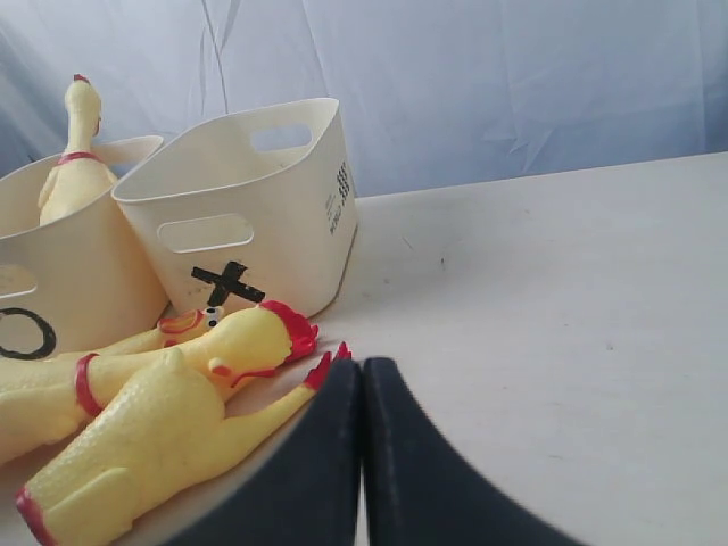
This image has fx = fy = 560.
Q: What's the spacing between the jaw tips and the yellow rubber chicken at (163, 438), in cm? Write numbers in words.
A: Twenty-six centimetres
